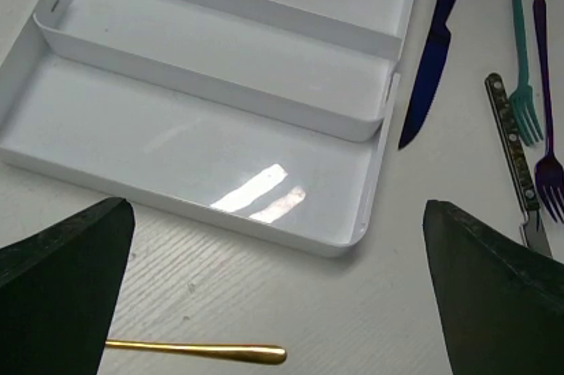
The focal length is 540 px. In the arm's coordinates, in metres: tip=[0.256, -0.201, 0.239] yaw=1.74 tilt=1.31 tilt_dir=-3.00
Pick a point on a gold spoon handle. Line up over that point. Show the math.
Gold spoon handle: at (196, 349)
Going straight down, the gripper lands at: (248, 317)
Offset right in the image ~ -0.032 m
Offset up in the image ~ -0.021 m
Image right, in the arm's axes = (cos(yaw), sin(yaw)) = (cos(1.74), sin(1.74)) = (-0.168, 0.986)
Image up, in the arm's axes = (-sin(yaw), cos(yaw)) = (-0.986, -0.168)
Move = offset right * image right + offset up * image up = -0.032 * (-0.168, 0.986) + (-0.021) * (-0.986, -0.168) = (0.026, -0.028) m
New position = tip + move = (0.256, -0.201) + (0.026, -0.028) = (0.282, -0.229) m
Length of the move = sqrt(0.026**2 + (-0.028)**2) = 0.038 m
Already lined up (within 0.02 m)? 0.038 >= 0.02, so no
